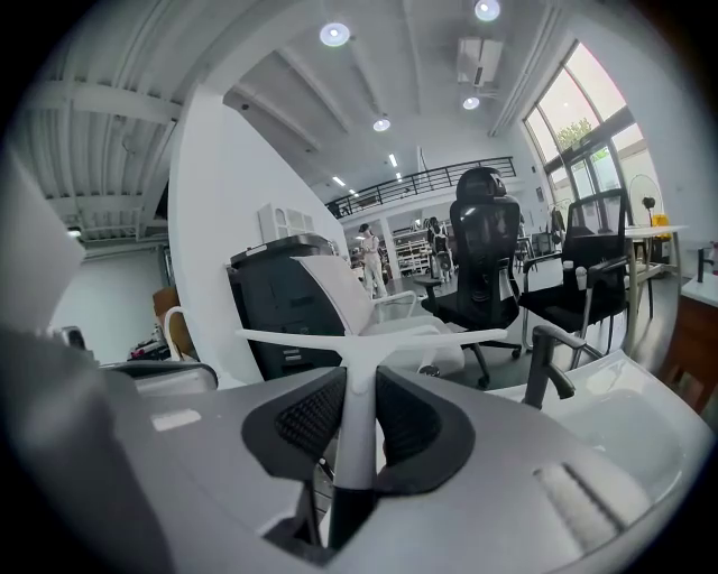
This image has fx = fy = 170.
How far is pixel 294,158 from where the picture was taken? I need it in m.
roughly 4.688 m
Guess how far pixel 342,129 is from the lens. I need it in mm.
roughly 4057 mm
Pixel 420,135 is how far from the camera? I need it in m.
roughly 3.968 m
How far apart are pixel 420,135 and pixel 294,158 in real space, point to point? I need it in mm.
roughly 4094 mm
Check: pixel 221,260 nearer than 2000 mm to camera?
yes
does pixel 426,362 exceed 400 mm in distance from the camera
yes
